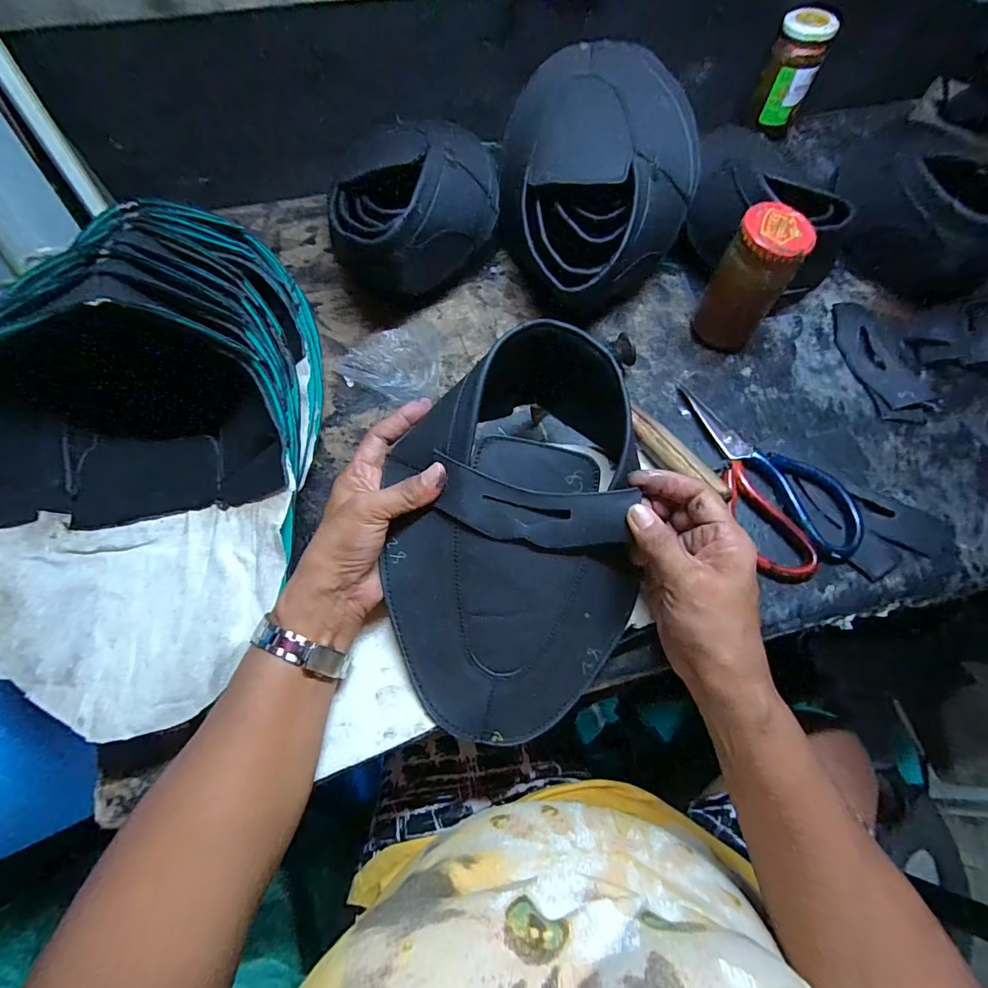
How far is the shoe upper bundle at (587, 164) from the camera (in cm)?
46.8
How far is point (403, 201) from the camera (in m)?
0.402
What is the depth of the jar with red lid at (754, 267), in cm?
42.1
